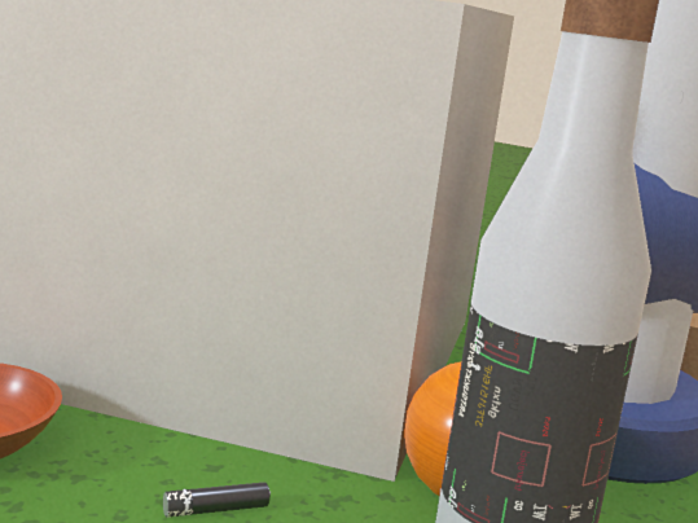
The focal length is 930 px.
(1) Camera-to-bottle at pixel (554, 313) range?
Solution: 0.304m
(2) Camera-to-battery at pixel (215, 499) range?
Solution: 0.390m
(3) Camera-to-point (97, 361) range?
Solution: 0.464m
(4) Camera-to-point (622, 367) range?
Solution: 0.318m
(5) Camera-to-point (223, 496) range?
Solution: 0.391m
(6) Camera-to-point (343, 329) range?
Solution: 0.427m
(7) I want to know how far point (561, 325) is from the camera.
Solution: 0.305m
